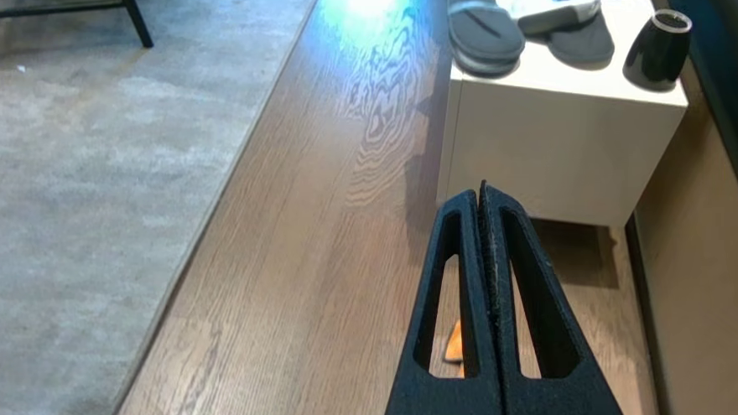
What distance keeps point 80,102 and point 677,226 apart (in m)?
1.40

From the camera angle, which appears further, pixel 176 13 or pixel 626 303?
pixel 176 13

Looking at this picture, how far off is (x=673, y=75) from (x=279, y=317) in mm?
801

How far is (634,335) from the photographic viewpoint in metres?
0.98

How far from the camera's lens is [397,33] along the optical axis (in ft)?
5.56

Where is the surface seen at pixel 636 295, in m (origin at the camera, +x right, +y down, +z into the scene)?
(0.549, 0.180, 1.041)

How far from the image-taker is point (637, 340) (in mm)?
974

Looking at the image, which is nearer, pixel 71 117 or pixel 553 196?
pixel 553 196

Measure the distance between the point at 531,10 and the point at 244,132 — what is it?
2.492ft

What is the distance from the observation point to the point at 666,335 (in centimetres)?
88.2

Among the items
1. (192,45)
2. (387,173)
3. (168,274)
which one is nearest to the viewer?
(168,274)

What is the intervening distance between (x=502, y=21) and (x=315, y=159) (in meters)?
0.58

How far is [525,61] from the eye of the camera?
87.2cm

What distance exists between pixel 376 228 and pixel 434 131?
36.4 centimetres

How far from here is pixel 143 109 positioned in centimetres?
142.4

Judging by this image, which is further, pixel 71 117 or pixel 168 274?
pixel 71 117

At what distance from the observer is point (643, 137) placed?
2.834ft

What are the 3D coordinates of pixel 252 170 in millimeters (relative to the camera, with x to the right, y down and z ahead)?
(-263, -85, 1280)

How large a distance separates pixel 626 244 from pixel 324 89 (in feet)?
2.87

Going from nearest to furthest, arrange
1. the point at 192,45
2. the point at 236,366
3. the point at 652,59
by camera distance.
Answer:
1. the point at 652,59
2. the point at 236,366
3. the point at 192,45

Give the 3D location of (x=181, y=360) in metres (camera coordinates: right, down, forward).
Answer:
(-0.322, 0.266, 0.964)

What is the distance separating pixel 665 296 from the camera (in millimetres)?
908

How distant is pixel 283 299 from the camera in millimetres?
1044
